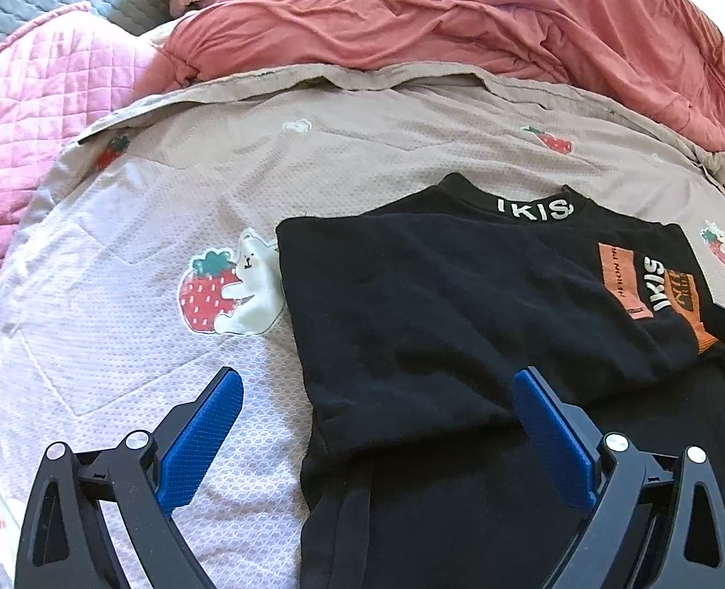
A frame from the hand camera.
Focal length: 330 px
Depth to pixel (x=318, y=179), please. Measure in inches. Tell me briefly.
The estimated depth of pixel (x=318, y=179) from the camera is 11.2 inches.
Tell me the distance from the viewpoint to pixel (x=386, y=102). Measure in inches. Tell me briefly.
Measured from the camera, pixel (x=386, y=102) is 15.0 inches away.
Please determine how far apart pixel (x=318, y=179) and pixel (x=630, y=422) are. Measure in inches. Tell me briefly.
The segment joining pixel (x=318, y=179) and pixel (x=630, y=422) has a length of 12.1 inches.
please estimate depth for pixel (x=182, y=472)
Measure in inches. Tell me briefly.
Pixel (x=182, y=472) appears at a camera distance of 2.7 inches.
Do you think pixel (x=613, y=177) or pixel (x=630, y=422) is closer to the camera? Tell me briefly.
Between pixel (x=630, y=422) and pixel (x=613, y=177), the nearer to the camera turns out to be pixel (x=630, y=422).
